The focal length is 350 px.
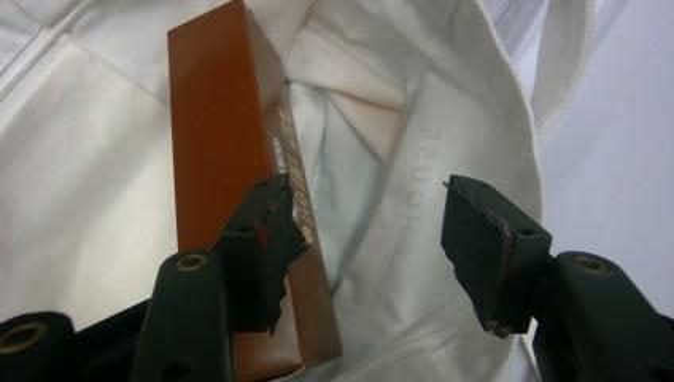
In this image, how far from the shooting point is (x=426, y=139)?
6.67 inches

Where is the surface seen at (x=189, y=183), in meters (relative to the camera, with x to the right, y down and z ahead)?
(-0.067, -0.003, 0.157)

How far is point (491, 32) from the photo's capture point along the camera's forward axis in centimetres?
11.9

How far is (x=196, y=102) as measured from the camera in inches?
6.67

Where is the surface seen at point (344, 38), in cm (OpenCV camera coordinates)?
(0.4, -9.7, 22.0)

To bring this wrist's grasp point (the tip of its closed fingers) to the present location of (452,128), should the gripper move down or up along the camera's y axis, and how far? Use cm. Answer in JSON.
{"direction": "up", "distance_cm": 3.8}

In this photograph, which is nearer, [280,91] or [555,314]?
[555,314]

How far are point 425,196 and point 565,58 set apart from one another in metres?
0.08

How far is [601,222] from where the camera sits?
19.6 cm

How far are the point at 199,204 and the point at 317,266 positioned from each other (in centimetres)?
6.2

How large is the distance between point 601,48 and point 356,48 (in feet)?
0.55

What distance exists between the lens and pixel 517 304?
76 millimetres

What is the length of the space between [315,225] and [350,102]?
0.267 ft

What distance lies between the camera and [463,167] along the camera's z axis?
0.527ft

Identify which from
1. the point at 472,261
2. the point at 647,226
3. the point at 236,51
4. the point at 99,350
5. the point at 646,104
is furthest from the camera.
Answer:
the point at 646,104

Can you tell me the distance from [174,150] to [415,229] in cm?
12.1

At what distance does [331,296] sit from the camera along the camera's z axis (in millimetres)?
182

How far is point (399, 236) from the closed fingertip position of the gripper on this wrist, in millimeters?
56

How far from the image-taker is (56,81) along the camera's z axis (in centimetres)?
19.1

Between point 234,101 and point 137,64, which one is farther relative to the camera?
point 137,64

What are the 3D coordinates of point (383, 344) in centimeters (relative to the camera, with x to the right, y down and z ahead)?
(2.1, 6.8, 15.2)

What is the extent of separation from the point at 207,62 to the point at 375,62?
0.10m

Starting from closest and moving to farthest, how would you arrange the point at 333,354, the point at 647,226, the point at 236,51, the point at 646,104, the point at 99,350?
the point at 99,350
the point at 333,354
the point at 236,51
the point at 647,226
the point at 646,104

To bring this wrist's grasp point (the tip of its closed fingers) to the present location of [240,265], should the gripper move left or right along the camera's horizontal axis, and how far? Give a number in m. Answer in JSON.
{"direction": "left", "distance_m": 0.030}

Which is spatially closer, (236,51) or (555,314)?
(555,314)

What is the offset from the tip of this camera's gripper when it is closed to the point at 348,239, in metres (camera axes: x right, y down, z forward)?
(-0.003, 0.021, 0.091)

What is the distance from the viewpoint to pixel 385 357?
0.13 meters
